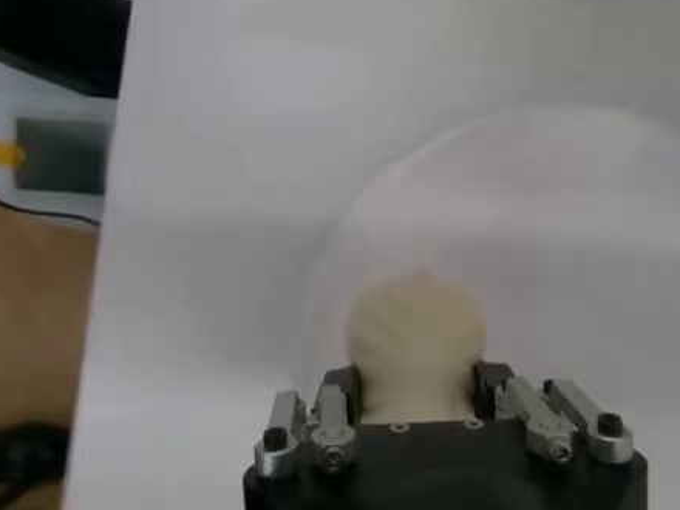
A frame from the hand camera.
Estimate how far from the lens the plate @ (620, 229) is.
29.9cm
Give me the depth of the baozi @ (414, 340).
21.4cm
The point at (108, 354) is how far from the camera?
33.9cm
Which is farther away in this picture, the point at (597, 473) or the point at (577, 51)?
the point at (577, 51)
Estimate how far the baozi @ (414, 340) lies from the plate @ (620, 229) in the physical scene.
17.3cm
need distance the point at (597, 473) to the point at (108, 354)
29.7cm
